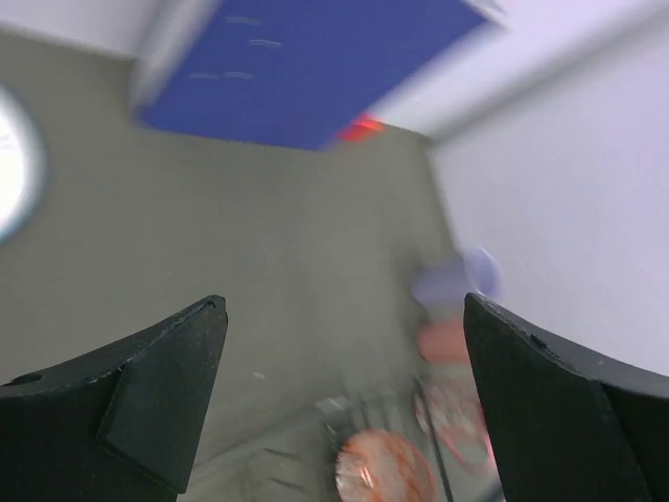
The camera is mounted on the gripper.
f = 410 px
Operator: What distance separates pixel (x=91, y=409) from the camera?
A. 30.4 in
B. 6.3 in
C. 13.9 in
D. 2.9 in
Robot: D.
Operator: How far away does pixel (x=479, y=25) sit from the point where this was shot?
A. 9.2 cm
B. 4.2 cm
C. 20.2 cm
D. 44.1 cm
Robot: D.
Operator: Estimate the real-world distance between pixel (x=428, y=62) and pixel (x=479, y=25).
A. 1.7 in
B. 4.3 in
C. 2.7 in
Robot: C.
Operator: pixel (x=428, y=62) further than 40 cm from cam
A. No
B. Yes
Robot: B.
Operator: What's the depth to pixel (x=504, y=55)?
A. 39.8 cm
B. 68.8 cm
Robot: B.
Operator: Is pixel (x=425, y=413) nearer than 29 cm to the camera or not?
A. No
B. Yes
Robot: A.
